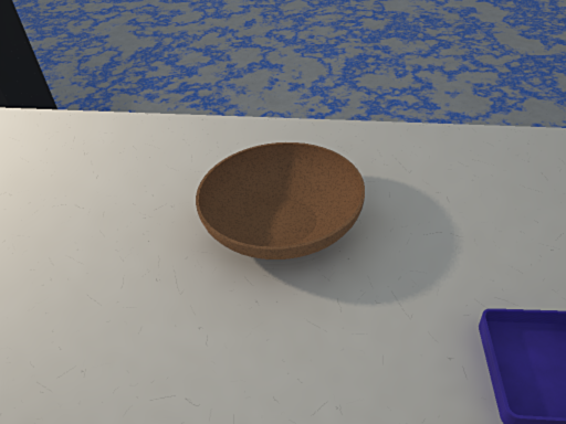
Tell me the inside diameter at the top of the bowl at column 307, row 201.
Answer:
About 0.204m.
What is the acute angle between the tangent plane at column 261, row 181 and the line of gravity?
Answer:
About 59°.
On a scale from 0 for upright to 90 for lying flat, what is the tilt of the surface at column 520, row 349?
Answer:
About 90°.
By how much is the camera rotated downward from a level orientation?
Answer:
About 41°.
